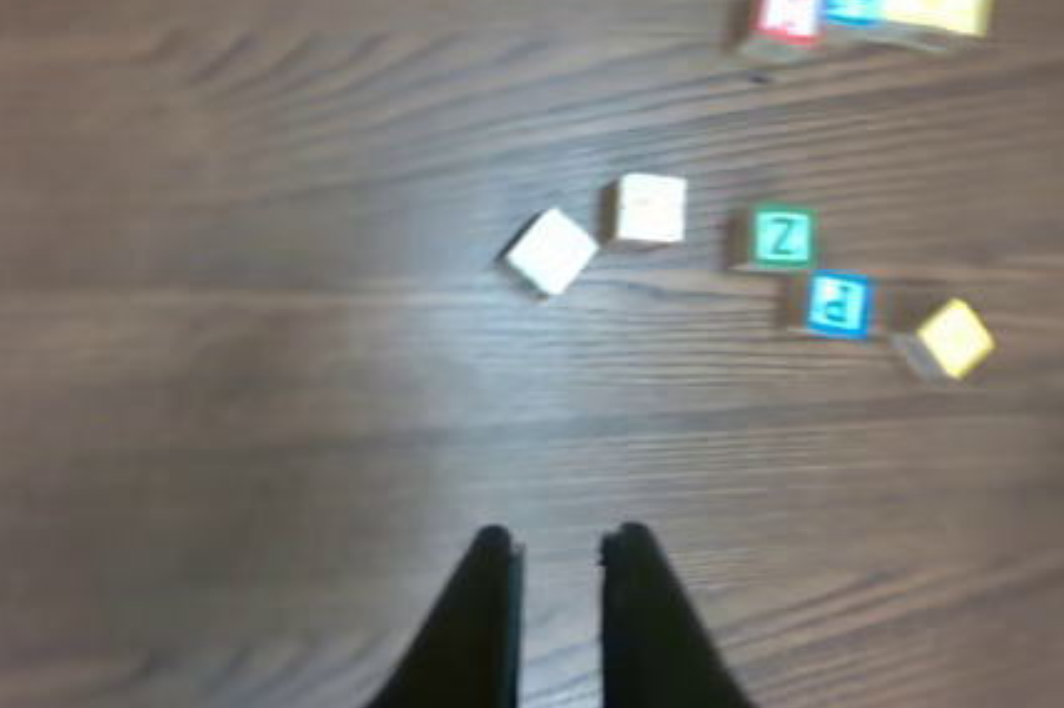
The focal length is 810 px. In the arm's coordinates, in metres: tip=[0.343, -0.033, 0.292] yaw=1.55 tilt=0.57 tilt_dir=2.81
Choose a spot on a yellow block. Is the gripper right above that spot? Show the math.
Yellow block: at (955, 337)
Spot straight below the gripper: (426, 401)
Error right in the picture ~ 0.260 m
Error up in the picture ~ 0.034 m
Picture right, in the arm's axes = (cos(yaw), sin(yaw)) = (cos(1.55), sin(1.55)) = (0.021, 1.000)
Picture up, in the arm's axes = (-sin(yaw), cos(yaw)) = (-1.000, 0.021)
Move = error right * picture right + error up * picture up = 0.260 * (0.021, 1.000) + 0.034 * (-1.000, 0.021) = (-0.029, 0.261) m
Target = tip + move = (0.343, -0.033) + (-0.029, 0.261) = (0.314, 0.228) m
Distance to move = sqrt((-0.029)**2 + 0.261**2) = 0.263 m
Lined up (within 0.02 m)? 0.263 >= 0.02, so no
